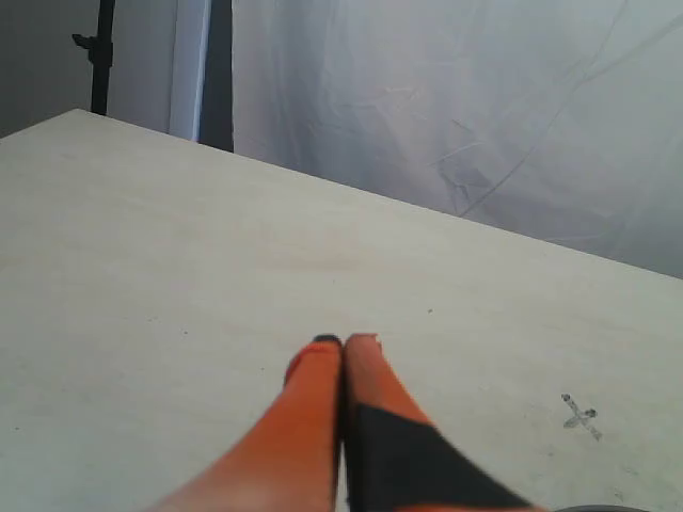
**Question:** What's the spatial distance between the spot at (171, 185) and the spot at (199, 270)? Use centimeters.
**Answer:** ~16.5 cm

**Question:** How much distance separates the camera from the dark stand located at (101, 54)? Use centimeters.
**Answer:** ~79.5 cm

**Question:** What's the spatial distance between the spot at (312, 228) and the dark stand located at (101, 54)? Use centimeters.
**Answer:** ~47.2 cm

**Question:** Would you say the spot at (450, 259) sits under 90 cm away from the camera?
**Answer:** yes

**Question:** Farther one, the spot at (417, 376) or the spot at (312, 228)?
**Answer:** the spot at (312, 228)

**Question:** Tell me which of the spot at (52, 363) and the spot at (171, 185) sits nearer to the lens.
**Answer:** the spot at (52, 363)

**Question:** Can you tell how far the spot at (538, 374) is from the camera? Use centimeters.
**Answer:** ~44.8 cm

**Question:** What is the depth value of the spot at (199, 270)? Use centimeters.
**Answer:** ~46.4 cm

